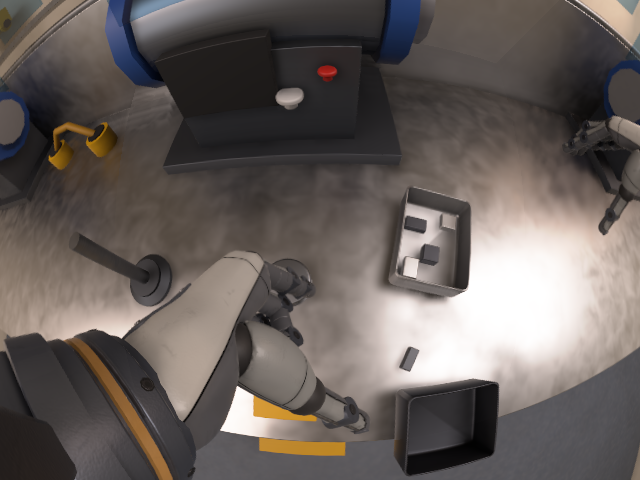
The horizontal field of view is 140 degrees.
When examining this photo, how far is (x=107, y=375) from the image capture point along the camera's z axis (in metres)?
0.042

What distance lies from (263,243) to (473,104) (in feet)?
2.178

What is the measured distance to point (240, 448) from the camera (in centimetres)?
100.7

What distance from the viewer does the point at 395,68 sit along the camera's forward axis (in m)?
0.586

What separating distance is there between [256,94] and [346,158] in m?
0.204

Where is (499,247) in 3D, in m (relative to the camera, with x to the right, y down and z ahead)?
(0.339, 0.014, 0.413)

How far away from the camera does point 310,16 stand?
0.264 meters

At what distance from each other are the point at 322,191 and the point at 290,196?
59mm

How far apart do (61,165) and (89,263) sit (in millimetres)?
505

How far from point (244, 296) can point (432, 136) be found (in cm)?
56.5

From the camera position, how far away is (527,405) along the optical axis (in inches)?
11.58

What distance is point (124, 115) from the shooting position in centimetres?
63.5

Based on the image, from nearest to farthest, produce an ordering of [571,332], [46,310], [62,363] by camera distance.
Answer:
[62,363] → [571,332] → [46,310]

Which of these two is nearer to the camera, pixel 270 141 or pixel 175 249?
pixel 175 249

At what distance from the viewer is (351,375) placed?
0.348 metres

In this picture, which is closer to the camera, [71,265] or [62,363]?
[62,363]

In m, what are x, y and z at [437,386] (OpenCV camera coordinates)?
(0.172, 0.214, 0.314)

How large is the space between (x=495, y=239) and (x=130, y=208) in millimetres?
768

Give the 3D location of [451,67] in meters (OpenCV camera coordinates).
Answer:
(0.366, -0.480, 0.552)

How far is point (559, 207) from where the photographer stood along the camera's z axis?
17.39 inches

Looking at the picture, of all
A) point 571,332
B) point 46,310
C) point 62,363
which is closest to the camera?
point 62,363

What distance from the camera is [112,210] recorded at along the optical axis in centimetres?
48.3

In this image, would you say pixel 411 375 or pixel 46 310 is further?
pixel 46 310
